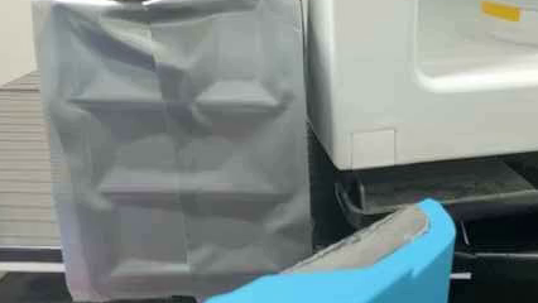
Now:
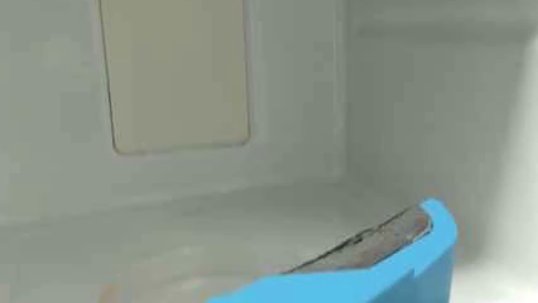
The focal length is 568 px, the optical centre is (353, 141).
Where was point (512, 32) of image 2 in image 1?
out of view
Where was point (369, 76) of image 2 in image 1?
out of view
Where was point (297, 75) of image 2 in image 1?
out of view
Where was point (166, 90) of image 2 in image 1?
out of view
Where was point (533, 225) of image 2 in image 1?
out of view
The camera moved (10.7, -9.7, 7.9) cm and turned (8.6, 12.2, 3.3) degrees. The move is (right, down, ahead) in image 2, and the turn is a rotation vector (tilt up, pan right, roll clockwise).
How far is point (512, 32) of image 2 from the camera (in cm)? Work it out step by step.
Match in image 1: out of view, so can't triangulate
Depth ~ 29.2 cm
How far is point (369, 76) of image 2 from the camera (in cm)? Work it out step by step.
Match in image 1: out of view, so can't triangulate
Depth ~ 43.7 cm
